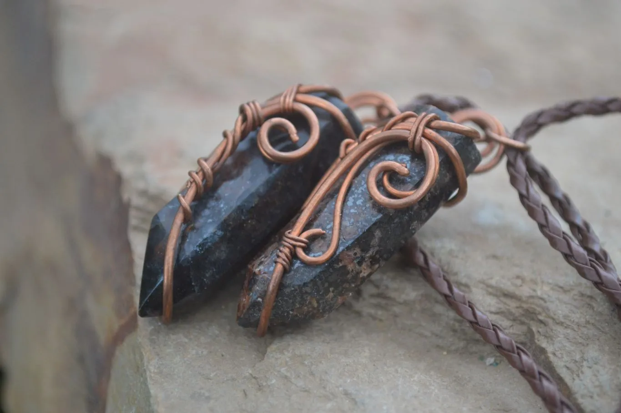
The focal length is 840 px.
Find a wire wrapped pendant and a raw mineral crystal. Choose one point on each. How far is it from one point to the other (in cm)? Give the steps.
Wire wrapped pendant: at (360, 215), depth ≈ 11.9 cm
Raw mineral crystal: at (355, 239), depth ≈ 11.8 cm
Difference across the image ≈ 0.3 cm
Depth difference = 11.9 - 11.8 = 0.1 cm
Straight-line distance = √(difference across the image² + depth difference²) = √(0.3² + 0.1²) = 0.3 cm
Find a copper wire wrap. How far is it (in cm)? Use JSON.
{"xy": [229, 146], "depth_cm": 12.7}
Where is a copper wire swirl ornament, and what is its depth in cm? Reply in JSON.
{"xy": [365, 151], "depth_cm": 12.3}
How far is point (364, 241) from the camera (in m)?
0.12
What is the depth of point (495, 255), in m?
0.14
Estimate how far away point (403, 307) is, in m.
0.13
